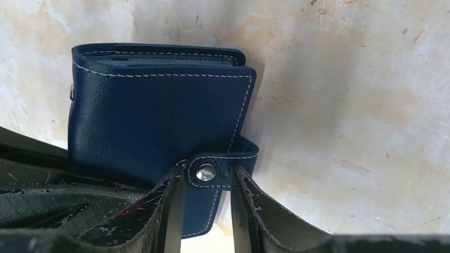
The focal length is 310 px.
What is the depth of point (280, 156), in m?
0.155
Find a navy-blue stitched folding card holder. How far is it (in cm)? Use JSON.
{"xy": [161, 96], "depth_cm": 12.1}
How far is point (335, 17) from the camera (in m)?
0.123
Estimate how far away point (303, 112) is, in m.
0.142
